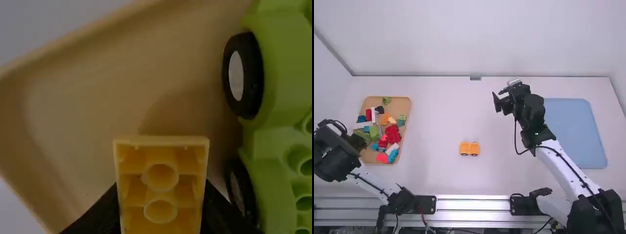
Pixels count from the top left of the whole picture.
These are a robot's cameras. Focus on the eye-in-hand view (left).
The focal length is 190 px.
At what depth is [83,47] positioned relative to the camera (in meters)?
0.078

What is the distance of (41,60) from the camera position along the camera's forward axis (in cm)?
7.9

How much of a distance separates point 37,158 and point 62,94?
0.037m

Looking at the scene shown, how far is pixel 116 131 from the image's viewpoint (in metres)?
0.091

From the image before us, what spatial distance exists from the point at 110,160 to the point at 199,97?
0.177ft

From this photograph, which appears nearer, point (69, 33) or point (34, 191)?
point (69, 33)

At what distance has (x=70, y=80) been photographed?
8.3 cm

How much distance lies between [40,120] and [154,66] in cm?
6.0

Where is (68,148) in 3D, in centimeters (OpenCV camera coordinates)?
(-4.6, 1.5, 9.5)

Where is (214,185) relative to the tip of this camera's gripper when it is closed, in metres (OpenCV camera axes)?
(0.028, 0.001, 0.006)

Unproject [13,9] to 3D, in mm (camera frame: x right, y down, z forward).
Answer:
(-57, -43, 74)

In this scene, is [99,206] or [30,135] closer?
[99,206]

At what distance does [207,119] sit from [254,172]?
30 mm

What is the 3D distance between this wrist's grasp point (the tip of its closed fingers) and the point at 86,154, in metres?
0.041

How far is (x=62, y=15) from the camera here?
0.074 m

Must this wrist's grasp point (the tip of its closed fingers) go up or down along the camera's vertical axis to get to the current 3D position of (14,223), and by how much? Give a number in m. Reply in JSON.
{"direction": "down", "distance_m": 0.029}

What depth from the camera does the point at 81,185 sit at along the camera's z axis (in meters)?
0.103

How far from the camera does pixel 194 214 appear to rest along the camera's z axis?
0.245 ft

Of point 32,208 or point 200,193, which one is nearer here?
point 200,193

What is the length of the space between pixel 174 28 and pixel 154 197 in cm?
6.6

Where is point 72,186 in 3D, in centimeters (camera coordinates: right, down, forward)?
(-4.8, 3.7, 10.3)

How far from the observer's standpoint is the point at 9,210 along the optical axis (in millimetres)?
111

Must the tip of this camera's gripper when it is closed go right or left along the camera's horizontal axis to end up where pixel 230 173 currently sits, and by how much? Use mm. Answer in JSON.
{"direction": "right", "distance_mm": 31}

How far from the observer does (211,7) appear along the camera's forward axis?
73 millimetres

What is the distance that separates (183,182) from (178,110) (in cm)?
3.1
